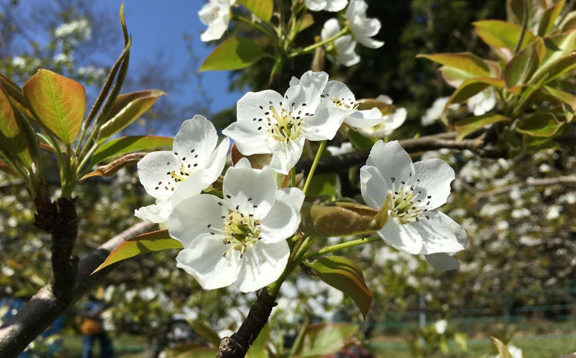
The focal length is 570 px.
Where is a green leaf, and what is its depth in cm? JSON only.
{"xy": [140, 247], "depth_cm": 15.3}
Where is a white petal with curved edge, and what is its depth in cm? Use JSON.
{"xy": [210, 262], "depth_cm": 15.0}
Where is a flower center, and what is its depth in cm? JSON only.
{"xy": [281, 122], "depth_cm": 16.9}
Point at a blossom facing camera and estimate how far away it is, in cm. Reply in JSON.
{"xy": [237, 230], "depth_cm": 15.6}
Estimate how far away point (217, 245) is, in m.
0.152
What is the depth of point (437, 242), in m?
0.156
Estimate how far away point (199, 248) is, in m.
0.148
